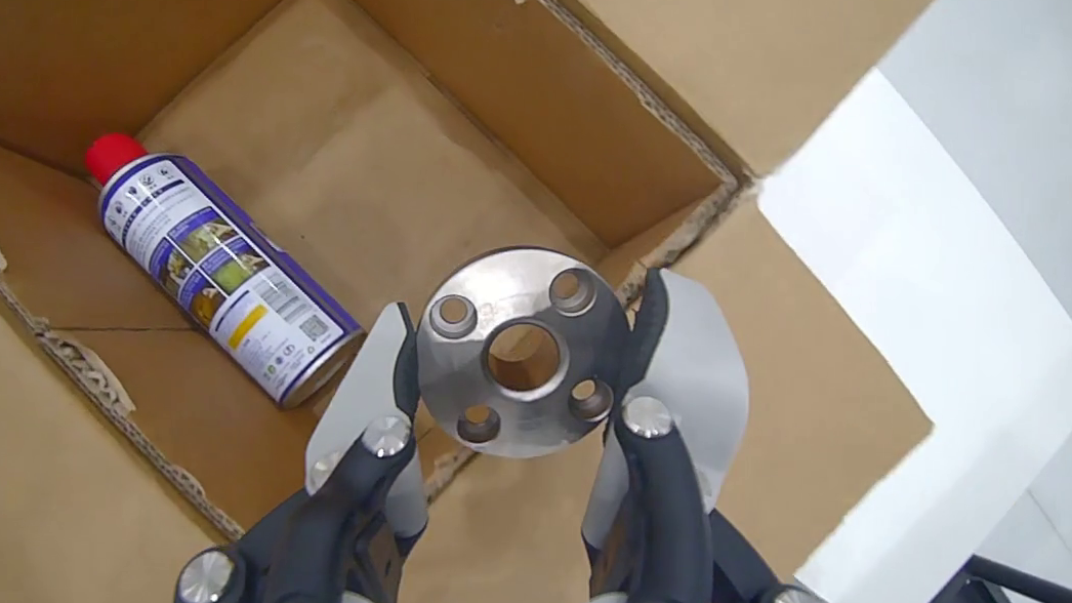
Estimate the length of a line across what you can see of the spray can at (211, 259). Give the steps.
Actual size ~ 5.9 cm
Edges: (174, 298), (251, 219)
Size in the image = sqrt((251 - 174)**2 + (298 - 219)**2) = 110 px
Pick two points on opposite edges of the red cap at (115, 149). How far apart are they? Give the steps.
Actual size ~ 3.2 cm
Edges: (88, 170), (132, 138)
Size in the image = sqrt((132 - 88)**2 + (170 - 138)**2) = 54 px
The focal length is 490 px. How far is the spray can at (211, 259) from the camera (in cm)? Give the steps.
Distance = focal length * actual size / size in the image = 490 * 5.9 / 110 = 26.3 cm
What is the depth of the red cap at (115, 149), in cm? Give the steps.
Distance = focal length * actual size / size in the image = 490 * 3.2 / 54 = 29.0 cm
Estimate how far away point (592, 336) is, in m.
0.113
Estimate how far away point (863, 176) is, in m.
0.355
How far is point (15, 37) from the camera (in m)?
0.220
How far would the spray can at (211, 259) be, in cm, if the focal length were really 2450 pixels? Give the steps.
Distance = focal length * actual size / size in the image = 2450 * 5.9 / 110 = 131.4 cm
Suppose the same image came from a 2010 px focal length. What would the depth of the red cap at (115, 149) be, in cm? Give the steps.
Distance = focal length * actual size / size in the image = 2010 * 3.2 / 54 = 119.1 cm
